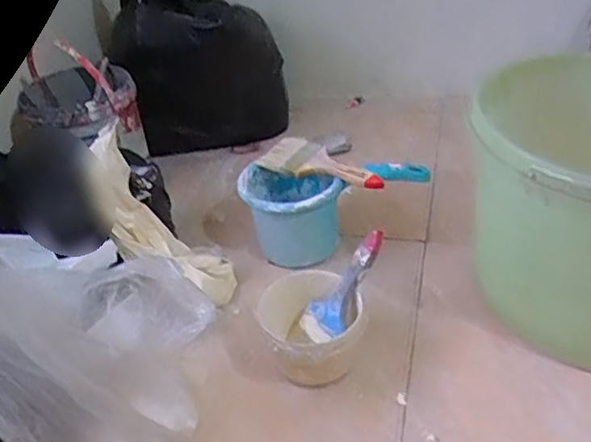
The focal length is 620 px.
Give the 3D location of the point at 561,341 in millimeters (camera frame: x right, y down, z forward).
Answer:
(297, 135, 694)

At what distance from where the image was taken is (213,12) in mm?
1097

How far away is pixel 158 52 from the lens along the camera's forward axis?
113.9 centimetres

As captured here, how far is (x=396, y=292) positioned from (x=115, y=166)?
1.340 ft

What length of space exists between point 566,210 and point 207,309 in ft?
1.110

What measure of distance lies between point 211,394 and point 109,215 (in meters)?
0.277

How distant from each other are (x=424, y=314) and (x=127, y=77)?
0.641 metres

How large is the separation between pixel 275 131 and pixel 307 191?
291 millimetres

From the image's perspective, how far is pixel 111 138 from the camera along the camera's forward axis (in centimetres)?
81.9

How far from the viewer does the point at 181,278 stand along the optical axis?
586 mm

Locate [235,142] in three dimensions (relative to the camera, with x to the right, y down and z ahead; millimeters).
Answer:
(-117, -154, 1214)

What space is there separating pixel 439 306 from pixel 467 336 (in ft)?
0.167

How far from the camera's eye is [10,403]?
19.66 inches

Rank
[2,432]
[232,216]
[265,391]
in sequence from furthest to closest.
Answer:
[232,216] > [265,391] > [2,432]

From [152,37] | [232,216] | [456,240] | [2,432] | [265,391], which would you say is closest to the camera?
[2,432]

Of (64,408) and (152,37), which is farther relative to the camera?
(152,37)

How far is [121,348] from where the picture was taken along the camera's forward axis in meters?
0.610

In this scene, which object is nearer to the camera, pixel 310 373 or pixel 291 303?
pixel 310 373

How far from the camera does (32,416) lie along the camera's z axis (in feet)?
1.705

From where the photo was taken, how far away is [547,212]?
0.577 metres

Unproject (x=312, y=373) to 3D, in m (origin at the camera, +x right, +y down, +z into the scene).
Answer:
(0.019, 0.166, 0.677)

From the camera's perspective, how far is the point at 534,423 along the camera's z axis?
2.100 ft

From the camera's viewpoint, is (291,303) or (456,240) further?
(456,240)
